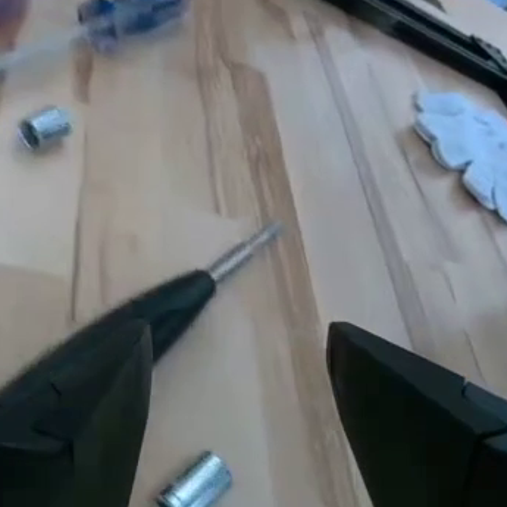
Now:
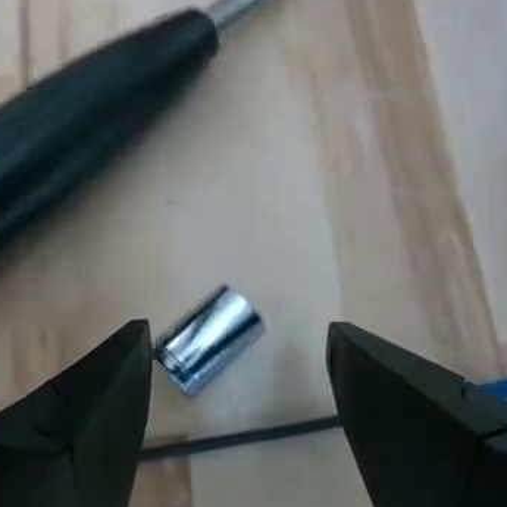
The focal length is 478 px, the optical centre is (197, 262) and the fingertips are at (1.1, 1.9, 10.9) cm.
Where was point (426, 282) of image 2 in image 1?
[319, 464]
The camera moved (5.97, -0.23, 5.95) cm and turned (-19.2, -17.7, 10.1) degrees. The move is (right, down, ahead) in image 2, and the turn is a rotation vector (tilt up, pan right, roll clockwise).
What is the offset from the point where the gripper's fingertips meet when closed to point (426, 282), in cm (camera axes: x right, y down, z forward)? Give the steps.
Same point in image 1: (319, 464)
Lens distortion: small
Without the rotation = (319, 464) rotated by (19.2, 17.7, -10.1) degrees = (502, 269)
Parallax in x = 502 - 426 = 76 px
Pixels from centre = 502 - 197 = 305 px
Depth = (focal length * move right - pixels from centre * move ahead) / parallax = (478 * 5.97 - 305 * 5.95) / 76 = (2853.66 - 1814.75) / 76 = 1038.91 / 76 = 13.7 cm
Right of the camera = (x - centre x) * depth / focal length = (426 - 197) * 13.7 / 478 = 6.6 cm
Down from the camera = (y - centre y) * depth / focal length = (282 - 262) * 13.7 / 478 = 0.6 cm
Offset = (right, down, depth) - fingertips = (6.6, 0.6, 13.7) - (1.1, 1.9, 10.9) = (5.5, -1.3, 2.8) cm
Between the fingers? no
